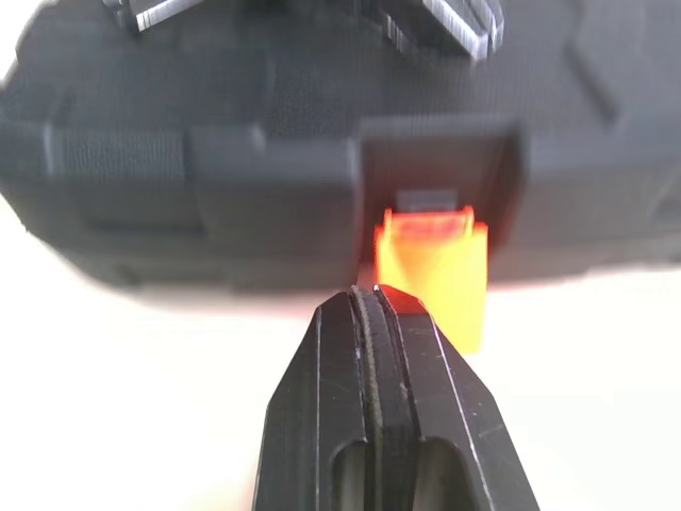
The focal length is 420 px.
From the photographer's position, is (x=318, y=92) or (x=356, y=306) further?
(x=318, y=92)

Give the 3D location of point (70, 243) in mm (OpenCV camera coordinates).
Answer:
(-76, -2, 118)

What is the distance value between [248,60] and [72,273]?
0.10 metres

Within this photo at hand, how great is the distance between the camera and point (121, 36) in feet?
0.39

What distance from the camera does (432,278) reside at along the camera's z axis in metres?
0.11

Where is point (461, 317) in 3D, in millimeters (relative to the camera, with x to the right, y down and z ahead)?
(33, 18, 112)

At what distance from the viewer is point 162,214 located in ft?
0.35

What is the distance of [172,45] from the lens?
116 mm

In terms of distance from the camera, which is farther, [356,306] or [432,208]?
[432,208]

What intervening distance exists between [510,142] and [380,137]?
3.0cm

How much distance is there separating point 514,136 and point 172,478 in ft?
0.41

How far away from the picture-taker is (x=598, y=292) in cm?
13.8

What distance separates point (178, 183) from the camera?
0.10 m

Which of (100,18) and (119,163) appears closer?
(119,163)

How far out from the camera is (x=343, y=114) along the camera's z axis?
3.94 inches

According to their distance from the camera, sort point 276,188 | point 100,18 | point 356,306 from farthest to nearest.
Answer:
point 100,18, point 276,188, point 356,306

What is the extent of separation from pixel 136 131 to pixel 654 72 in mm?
127

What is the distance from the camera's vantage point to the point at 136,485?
11.4 cm

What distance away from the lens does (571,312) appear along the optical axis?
0.443ft

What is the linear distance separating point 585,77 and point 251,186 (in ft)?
0.28

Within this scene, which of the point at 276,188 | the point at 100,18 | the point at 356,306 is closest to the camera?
the point at 356,306

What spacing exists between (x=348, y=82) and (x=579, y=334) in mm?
105

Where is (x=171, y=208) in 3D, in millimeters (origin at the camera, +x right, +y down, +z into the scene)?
(-41, -10, 104)
